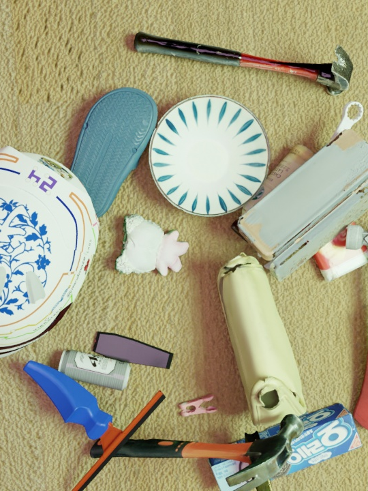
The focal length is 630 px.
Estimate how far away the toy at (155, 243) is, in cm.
96.2
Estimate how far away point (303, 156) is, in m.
0.918
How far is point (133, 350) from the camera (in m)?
0.975
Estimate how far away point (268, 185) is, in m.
0.920
